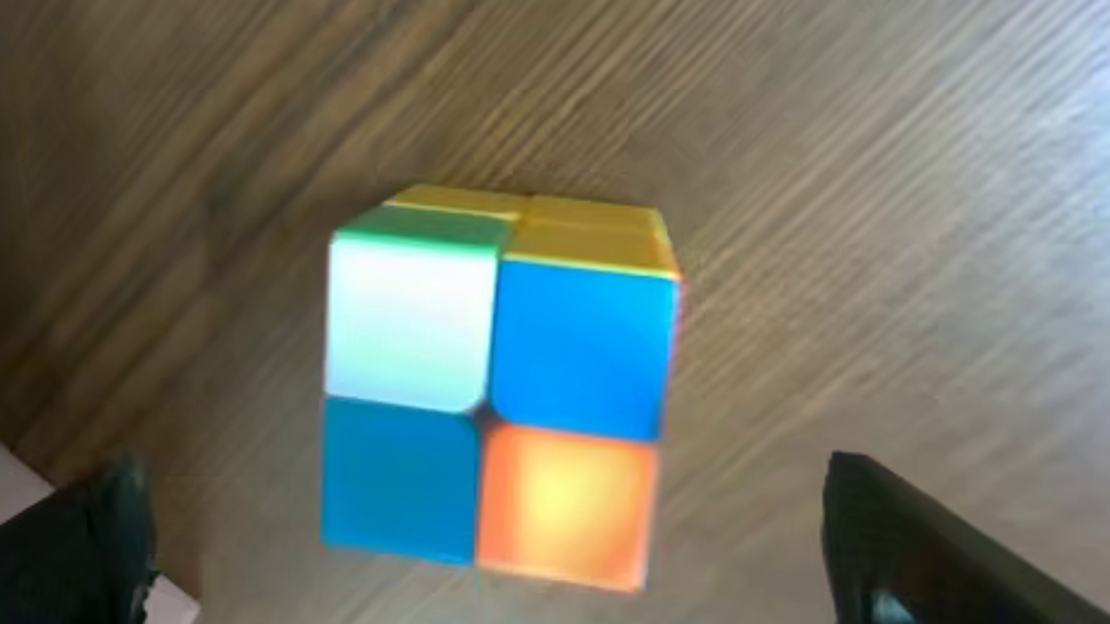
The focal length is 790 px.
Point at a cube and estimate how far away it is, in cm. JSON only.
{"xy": [402, 453], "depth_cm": 11.5}
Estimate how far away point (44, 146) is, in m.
0.17
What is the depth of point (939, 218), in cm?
14.7
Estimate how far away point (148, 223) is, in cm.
17.3
